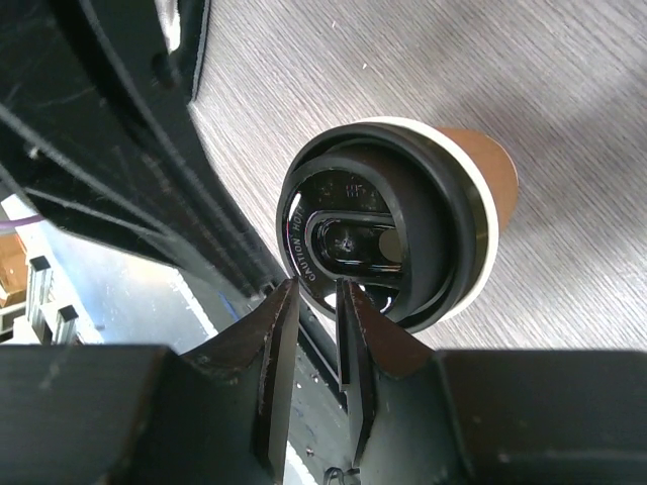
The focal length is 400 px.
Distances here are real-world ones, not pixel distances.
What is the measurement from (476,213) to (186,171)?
3.77 inches

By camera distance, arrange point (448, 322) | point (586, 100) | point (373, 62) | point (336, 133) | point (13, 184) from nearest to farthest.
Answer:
point (13, 184) → point (336, 133) → point (586, 100) → point (373, 62) → point (448, 322)

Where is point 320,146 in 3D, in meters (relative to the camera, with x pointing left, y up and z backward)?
(0.002, 0.039, -0.160)

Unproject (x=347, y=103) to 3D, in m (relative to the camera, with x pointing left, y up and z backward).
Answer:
(-0.015, 0.092, -0.261)

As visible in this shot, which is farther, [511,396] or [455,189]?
[455,189]

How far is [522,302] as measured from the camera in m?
0.230

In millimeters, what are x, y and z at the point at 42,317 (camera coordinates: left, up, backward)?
(606, -163, -842)

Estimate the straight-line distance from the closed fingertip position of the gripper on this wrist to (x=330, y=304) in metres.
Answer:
0.021

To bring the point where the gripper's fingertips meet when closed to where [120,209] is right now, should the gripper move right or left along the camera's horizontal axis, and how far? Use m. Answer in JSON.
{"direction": "left", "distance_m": 0.063}

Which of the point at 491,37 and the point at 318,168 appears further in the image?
the point at 491,37

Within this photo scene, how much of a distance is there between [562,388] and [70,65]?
10.7 centimetres

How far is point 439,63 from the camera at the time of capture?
218 mm

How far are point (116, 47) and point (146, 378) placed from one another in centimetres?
9.0

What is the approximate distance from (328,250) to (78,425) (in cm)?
13.3

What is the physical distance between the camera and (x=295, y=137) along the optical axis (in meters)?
0.297

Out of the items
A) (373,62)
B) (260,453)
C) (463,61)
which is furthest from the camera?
(373,62)

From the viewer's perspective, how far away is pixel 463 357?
0.035 metres

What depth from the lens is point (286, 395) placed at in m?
0.115

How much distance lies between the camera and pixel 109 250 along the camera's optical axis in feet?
1.862

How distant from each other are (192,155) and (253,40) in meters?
0.216

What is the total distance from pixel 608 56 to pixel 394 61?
0.106 m

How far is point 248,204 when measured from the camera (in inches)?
13.89

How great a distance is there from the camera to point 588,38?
0.176 metres

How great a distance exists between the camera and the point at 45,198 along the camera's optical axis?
132mm

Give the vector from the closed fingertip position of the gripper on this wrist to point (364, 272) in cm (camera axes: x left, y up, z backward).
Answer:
(-1.8, 0.6, -0.3)

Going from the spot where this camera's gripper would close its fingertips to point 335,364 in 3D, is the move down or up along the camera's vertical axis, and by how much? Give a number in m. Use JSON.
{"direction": "down", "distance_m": 0.094}
